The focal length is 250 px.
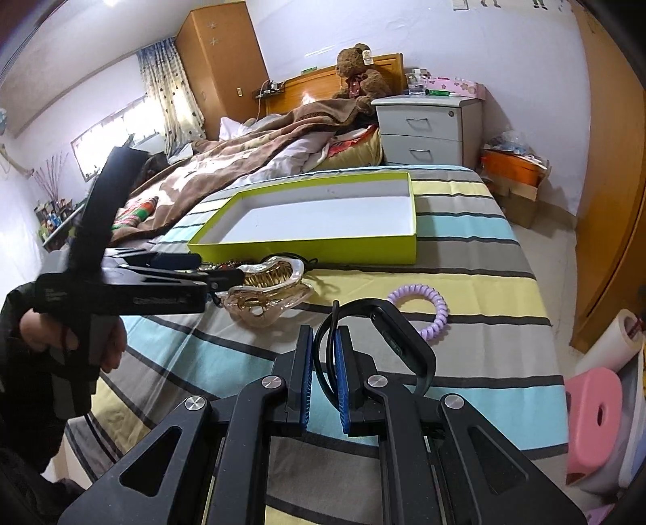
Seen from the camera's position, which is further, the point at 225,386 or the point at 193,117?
the point at 193,117

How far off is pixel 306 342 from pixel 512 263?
20.9 cm

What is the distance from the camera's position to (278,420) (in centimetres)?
6.2

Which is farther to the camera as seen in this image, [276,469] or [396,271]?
[396,271]

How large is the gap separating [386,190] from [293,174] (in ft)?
1.833

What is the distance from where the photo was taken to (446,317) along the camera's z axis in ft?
0.549

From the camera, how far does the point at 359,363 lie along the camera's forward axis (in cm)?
8.7

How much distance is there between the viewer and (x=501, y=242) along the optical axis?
0.208 metres

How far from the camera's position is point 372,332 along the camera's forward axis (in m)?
0.178

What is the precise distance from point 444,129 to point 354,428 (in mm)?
1013

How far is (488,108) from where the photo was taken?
0.825 m

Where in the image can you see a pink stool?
(594, 416)

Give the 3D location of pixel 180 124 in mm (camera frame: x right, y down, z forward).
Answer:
(-1565, -1628, 2086)

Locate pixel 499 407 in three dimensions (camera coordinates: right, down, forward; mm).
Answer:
(111, 85, 108)

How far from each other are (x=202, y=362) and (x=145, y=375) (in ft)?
0.250

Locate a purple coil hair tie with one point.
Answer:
(428, 307)

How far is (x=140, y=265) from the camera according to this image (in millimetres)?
178

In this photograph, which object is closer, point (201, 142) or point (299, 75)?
point (299, 75)

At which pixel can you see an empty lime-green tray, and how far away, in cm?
[307,244], 23.3 cm

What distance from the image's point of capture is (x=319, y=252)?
23.7 cm

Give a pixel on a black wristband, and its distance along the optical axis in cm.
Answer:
[388, 335], 12.2 cm
